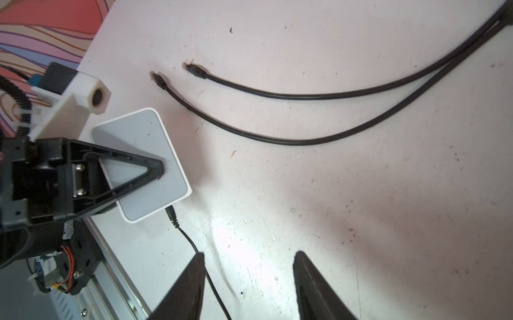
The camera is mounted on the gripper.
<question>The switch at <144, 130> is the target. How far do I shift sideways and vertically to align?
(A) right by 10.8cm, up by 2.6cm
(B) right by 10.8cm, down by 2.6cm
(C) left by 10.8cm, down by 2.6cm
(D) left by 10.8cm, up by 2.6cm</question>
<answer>D</answer>
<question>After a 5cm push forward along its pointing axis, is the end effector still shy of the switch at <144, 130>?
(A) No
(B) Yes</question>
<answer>B</answer>
